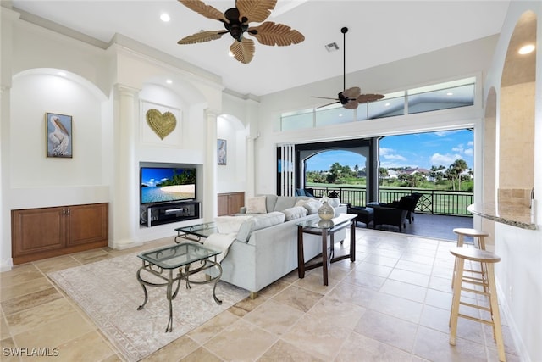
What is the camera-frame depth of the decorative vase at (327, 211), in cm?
328.8
